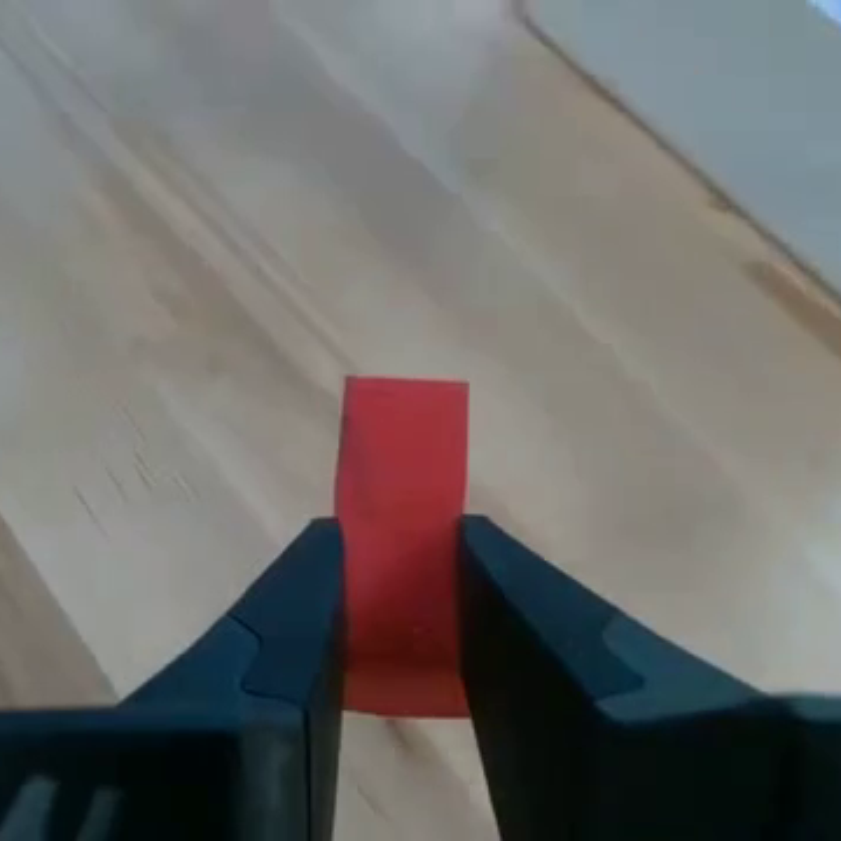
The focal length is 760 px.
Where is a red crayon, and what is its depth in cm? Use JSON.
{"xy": [402, 526], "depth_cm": 10.3}
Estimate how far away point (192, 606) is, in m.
0.16
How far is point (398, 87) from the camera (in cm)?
21.0
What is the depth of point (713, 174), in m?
0.20
